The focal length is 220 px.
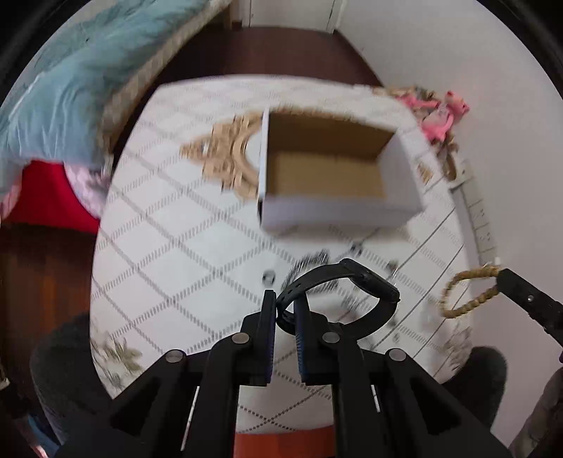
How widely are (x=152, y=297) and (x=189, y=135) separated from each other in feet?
0.780

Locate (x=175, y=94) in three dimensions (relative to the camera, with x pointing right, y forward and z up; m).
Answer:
(-0.209, 0.311, 0.281)

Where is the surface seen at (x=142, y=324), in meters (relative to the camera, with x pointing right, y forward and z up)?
(-0.162, 0.197, -0.098)

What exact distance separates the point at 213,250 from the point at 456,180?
874 millimetres

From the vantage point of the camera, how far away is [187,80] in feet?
3.122

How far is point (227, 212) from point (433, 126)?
83.4 cm

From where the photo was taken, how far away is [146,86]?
392 millimetres

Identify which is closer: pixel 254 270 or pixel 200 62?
pixel 254 270

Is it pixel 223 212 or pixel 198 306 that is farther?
pixel 223 212

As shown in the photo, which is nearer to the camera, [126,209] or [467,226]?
[126,209]

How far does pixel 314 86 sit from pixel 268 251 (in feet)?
1.134

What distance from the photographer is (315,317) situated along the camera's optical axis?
92 millimetres

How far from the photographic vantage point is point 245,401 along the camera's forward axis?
0.609ft

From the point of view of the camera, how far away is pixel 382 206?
20.3 cm

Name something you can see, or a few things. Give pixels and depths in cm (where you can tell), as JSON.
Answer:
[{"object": "black watch", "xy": [355, 285]}, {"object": "open cardboard box", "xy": [338, 211], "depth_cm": 21.7}]

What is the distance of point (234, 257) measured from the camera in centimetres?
23.5

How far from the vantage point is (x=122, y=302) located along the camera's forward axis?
0.657 feet

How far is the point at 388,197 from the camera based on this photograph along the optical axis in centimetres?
27.9
